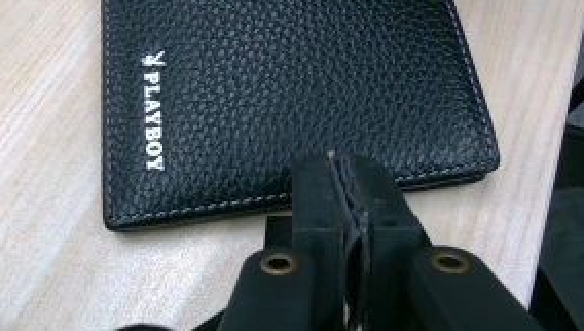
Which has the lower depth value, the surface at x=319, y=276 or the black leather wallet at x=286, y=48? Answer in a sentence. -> Between the surface at x=319, y=276 and the black leather wallet at x=286, y=48, the one closer to the camera is the surface at x=319, y=276.
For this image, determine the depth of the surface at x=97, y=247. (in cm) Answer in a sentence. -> In this image, the depth of the surface at x=97, y=247 is roughly 11.2 centimeters.
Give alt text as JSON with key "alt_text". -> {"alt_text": "A gripper's closed jaws in front of a textured Playboy wallet on a light wood-grain surface."}
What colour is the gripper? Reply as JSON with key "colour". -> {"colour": "black"}
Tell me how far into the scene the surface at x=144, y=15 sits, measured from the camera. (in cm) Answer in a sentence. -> The distance from the camera to the surface at x=144, y=15 is 12.6 centimeters.
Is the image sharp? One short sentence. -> The image is slightly soft and low in resolution, but the main details are clear.
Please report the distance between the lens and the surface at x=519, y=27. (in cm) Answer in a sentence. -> The picture puts the surface at x=519, y=27 at a depth of 13.8 centimeters.
